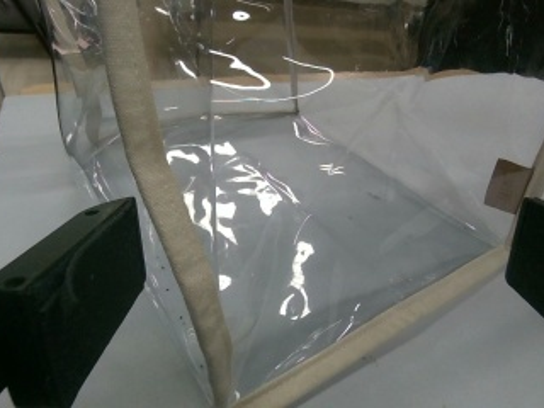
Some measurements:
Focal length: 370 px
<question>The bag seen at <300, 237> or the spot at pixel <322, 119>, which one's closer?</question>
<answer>the bag seen at <300, 237></answer>
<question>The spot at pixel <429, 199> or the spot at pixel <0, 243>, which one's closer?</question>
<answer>the spot at pixel <0, 243></answer>
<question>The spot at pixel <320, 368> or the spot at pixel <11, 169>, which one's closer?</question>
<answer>the spot at pixel <320, 368></answer>
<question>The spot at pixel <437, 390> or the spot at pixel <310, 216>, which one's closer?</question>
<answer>the spot at pixel <437, 390></answer>
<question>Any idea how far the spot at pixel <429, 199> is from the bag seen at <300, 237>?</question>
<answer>11.8cm</answer>
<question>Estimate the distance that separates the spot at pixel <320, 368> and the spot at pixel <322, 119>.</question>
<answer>29.4cm</answer>
